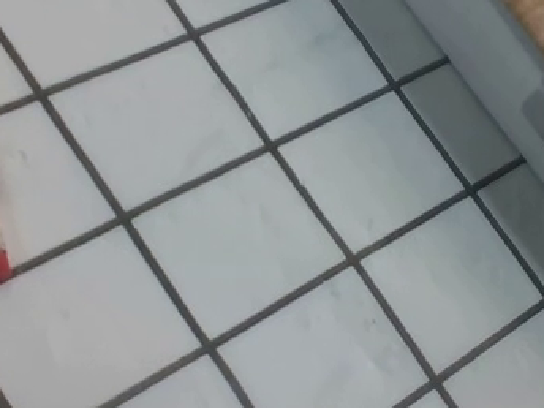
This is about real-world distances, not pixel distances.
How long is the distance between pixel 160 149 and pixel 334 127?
0.05m

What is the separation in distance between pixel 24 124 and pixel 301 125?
74 mm

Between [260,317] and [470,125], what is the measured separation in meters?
0.09

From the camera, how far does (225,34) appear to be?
27.7 cm

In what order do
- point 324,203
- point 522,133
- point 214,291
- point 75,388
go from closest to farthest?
point 75,388
point 214,291
point 324,203
point 522,133

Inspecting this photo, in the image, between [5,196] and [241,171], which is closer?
[5,196]

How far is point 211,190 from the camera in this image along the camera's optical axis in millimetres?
254

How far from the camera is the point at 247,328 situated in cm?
24.1

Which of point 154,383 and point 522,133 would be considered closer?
point 154,383

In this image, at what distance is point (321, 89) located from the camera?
279mm

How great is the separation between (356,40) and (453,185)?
53 millimetres

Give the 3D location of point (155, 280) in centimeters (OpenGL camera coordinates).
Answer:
(-2.9, -1.9, -23.9)

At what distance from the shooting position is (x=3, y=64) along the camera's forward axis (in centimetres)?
25.2

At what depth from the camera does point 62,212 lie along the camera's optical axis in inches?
9.44

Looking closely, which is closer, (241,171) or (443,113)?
(241,171)

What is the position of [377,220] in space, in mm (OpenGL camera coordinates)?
(29, -5, -265)

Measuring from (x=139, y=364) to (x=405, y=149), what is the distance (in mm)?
102

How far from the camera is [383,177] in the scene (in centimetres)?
27.2

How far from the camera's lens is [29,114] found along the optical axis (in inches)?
9.78

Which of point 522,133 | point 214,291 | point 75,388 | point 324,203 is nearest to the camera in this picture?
point 75,388

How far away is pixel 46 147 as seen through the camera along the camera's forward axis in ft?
0.81

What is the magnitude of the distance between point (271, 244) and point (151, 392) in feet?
0.17

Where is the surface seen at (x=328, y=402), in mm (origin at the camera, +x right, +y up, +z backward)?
(14, -50, -238)
